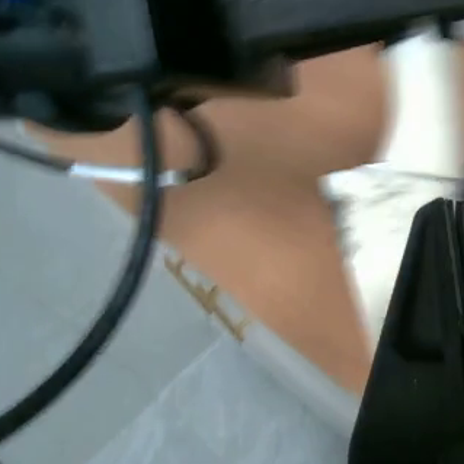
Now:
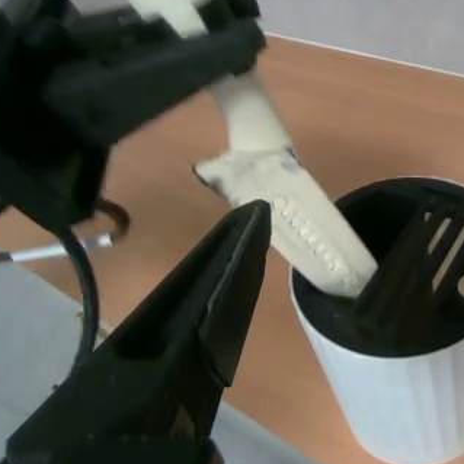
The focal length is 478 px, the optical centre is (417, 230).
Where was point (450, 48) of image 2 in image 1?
out of view
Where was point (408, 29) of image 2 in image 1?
out of view
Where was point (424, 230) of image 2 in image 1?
out of view
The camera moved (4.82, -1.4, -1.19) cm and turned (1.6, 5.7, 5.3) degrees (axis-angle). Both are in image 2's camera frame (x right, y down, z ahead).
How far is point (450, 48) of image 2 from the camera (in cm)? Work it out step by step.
In image 1: out of view, so can't triangulate
Depth ≈ 75.6 cm
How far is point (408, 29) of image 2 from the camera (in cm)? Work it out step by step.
In image 1: out of view, so can't triangulate
Depth ≈ 77.3 cm
